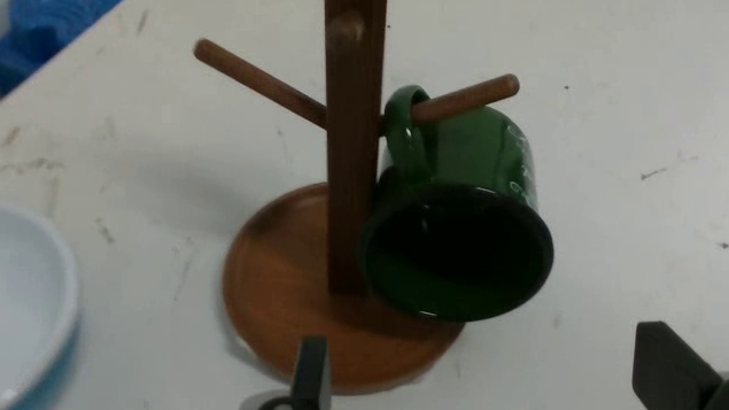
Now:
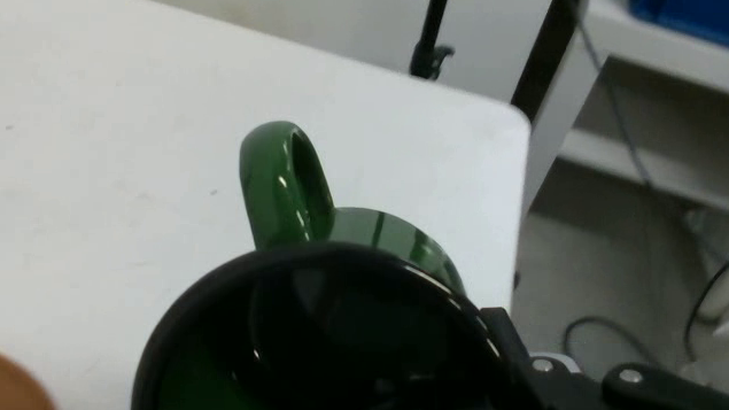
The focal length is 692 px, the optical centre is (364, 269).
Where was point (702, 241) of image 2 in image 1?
out of view
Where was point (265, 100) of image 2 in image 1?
[602, 12]
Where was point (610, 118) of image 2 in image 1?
out of view
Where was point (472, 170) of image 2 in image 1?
out of view
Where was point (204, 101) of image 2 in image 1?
[547, 12]
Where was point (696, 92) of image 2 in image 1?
out of view
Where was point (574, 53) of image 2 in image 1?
out of view
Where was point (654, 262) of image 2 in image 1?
out of view
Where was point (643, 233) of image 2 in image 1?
out of view
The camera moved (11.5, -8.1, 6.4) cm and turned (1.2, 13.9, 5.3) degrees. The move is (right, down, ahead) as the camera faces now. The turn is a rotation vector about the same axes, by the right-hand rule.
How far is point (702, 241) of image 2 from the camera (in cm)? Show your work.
Same point in image 1: out of view, so can't triangulate
Depth ≈ 142.9 cm
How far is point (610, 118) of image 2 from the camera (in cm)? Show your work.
Same point in image 1: out of view, so can't triangulate
Depth ≈ 130.4 cm
